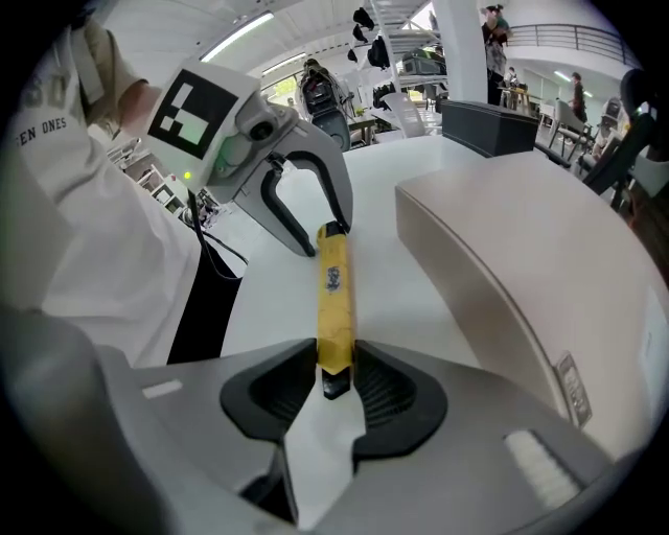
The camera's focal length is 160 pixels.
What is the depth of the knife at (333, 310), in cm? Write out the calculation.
Physical size: about 2.7 cm
Opposite edges: (318, 310), (352, 310)
Size in the image = 352 - 318 = 34 px
Distance = focal length * physical size / size in the image = 160 * 2.7 / 34 = 12.7 cm
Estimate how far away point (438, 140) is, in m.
0.29
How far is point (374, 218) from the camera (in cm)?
19.2
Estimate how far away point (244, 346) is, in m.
0.14
